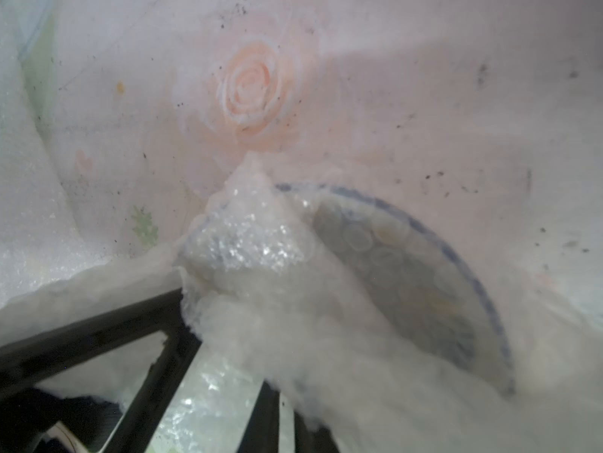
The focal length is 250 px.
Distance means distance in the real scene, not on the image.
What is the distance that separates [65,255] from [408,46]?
0.270m

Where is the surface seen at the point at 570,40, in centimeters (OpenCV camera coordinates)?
(9.0, -5.8, 9.4)

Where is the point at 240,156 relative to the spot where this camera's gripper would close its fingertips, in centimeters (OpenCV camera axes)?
(-2.8, -8.8, 4.1)

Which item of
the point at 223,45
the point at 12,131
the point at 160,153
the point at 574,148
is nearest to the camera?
the point at 574,148

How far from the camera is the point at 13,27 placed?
16.1cm

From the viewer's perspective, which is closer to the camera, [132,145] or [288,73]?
[288,73]

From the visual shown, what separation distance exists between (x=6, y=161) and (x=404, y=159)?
29.0 centimetres

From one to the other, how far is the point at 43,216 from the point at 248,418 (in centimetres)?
24.1

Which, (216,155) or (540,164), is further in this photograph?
(216,155)

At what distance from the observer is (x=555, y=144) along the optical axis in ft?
0.328

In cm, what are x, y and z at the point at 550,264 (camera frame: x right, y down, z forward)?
(10.0, 1.4, 10.8)

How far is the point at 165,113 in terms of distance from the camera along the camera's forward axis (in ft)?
0.470

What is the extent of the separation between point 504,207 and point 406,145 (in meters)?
0.045

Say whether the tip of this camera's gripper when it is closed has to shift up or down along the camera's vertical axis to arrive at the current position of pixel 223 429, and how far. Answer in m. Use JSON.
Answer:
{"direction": "down", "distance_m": 0.054}

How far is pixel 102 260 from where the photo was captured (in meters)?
0.187

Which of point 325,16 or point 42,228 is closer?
point 325,16

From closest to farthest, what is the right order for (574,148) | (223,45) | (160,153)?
(574,148), (223,45), (160,153)

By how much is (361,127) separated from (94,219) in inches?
7.69

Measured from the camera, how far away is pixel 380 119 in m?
0.115

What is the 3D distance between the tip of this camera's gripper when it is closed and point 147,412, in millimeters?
49

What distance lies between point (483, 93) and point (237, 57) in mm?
108

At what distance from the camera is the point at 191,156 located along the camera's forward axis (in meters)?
0.144

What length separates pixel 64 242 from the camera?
19.4 centimetres

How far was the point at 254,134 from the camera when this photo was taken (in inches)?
5.14

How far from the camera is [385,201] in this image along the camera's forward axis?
0.114m

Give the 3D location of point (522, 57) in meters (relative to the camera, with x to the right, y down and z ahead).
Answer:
(0.079, -0.056, 0.098)

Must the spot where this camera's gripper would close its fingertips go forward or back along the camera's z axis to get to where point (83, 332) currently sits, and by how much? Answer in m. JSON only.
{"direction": "back", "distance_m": 0.018}
